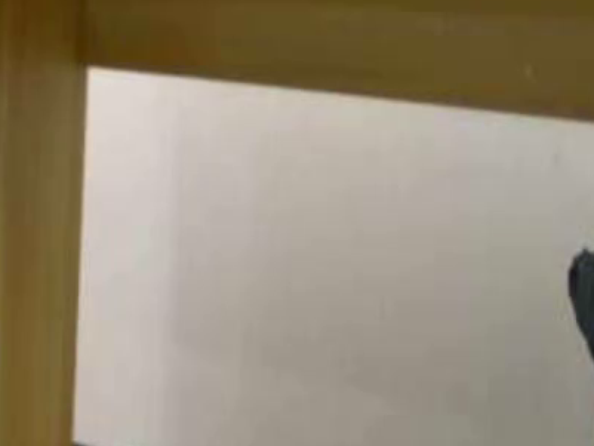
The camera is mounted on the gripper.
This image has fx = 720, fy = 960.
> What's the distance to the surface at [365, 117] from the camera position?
Close to 115.5 cm.
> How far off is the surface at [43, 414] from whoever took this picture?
Roughly 97.9 cm.
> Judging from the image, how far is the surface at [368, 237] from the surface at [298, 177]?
Roughly 13.9 cm.
